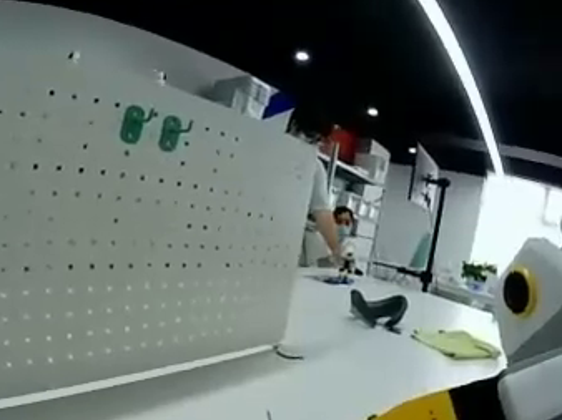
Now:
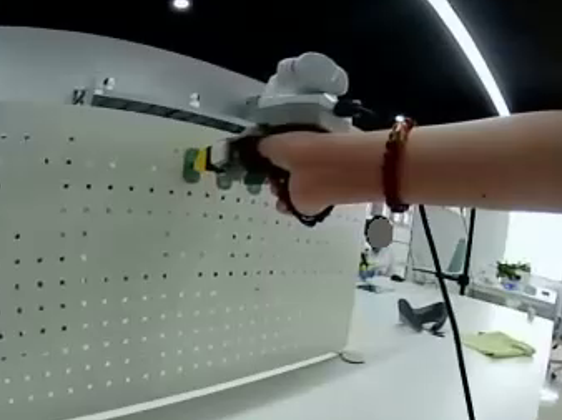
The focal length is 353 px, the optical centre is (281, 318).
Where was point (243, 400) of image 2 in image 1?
[154, 396]
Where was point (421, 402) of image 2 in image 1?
[364, 408]
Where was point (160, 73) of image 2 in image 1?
[132, 52]
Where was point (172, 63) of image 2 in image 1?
[145, 42]
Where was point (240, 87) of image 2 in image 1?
[212, 70]
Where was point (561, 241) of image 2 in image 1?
hidden
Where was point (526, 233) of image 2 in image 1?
[494, 235]
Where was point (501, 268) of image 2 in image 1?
[466, 268]
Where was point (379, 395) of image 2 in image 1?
[314, 398]
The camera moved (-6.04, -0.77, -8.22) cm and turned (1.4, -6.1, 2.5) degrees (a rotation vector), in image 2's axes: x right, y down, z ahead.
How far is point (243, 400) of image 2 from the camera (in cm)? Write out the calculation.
Match in image 1: (154, 396)
Lens distortion: too large to triangulate
Depth ≈ 50.6 cm
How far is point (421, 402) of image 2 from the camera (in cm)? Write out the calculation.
Match in image 1: (364, 408)
Lens distortion: too large to triangulate
Depth ≈ 54.6 cm
